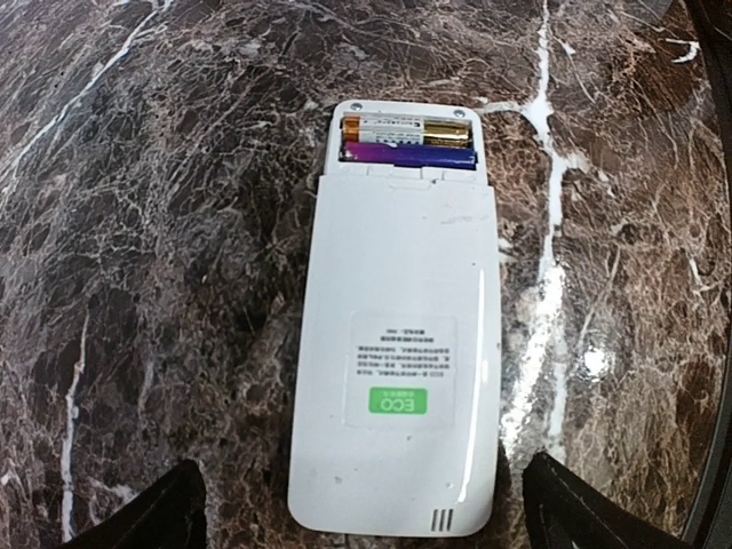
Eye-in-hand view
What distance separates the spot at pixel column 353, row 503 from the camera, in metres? 0.089 meters.
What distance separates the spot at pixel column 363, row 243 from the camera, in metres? 0.110 meters.
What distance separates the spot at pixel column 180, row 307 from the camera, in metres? 0.124 meters.
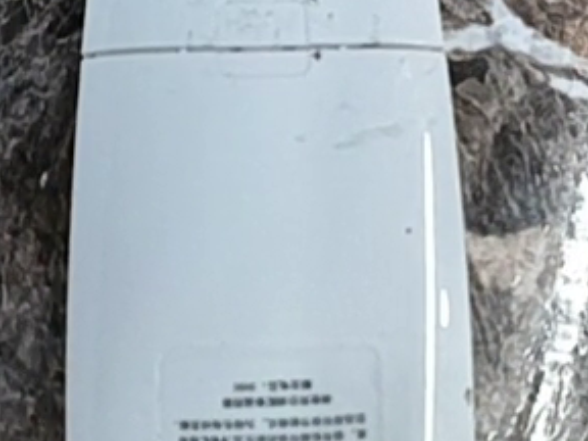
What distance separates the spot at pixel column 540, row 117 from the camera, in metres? 0.115 meters.
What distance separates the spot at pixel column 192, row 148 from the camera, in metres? 0.095 meters.
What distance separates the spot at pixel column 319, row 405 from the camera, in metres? 0.088 meters.
